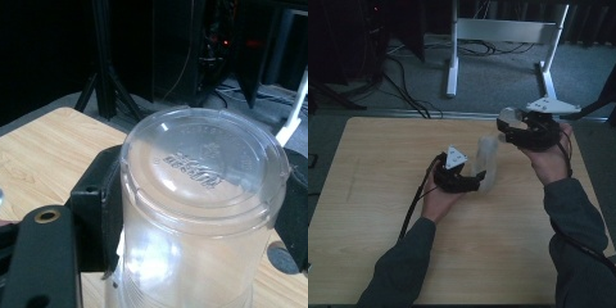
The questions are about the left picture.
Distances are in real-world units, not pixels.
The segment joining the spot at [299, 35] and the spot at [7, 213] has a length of 7 feet.
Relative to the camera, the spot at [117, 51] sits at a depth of 5 feet.
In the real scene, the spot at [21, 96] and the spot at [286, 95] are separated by 6 feet, point to point.
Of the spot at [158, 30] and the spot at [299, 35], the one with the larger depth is the spot at [299, 35].
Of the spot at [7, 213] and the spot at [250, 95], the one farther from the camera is the spot at [250, 95].
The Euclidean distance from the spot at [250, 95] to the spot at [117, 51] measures 3 feet.
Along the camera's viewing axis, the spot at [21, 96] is 5 feet out.
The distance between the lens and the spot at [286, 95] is 6 feet.
